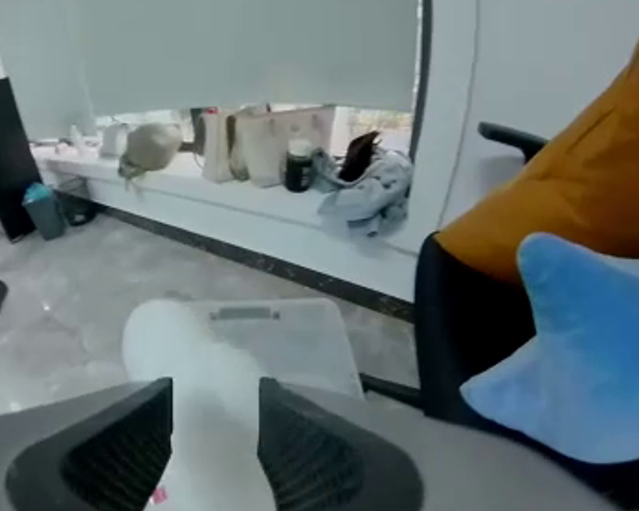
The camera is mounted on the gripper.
Q: What distance is the spot at pixel (32, 10) from the camera at? (in cm)
A: ~78.5 cm.
Q: Which is more close to camera, the spot at pixel (79, 94) or the spot at pixel (221, 190)?
A: The spot at pixel (221, 190).
Q: Is the spot at pixel (138, 269) or is the spot at pixel (412, 217) the farther one from the camera?
A: The spot at pixel (138, 269).
